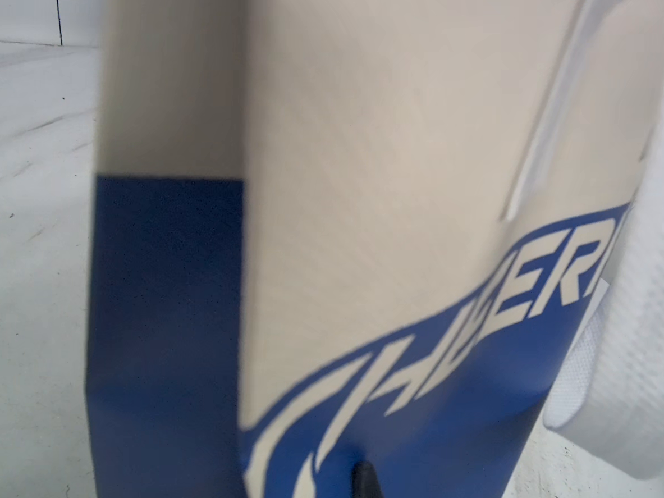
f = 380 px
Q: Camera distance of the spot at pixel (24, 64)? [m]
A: ~0.365 m
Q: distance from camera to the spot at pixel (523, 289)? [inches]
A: ~3.7 in
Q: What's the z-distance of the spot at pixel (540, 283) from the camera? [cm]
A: ~9.4 cm
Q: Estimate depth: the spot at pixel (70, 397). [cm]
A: ~19.6 cm
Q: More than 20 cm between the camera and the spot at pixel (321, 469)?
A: no
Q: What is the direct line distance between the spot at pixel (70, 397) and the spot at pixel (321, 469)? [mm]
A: ~185 mm
